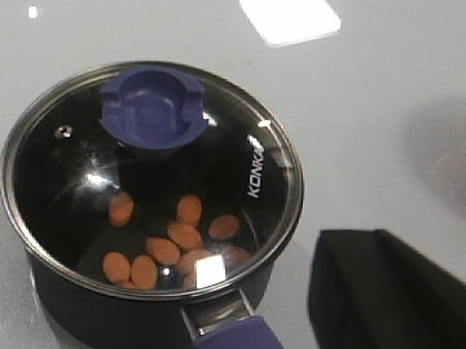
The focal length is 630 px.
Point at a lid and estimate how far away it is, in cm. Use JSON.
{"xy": [146, 215], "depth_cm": 43.8}
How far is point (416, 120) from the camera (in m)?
0.521
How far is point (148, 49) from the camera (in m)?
0.575
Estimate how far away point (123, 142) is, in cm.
31.3
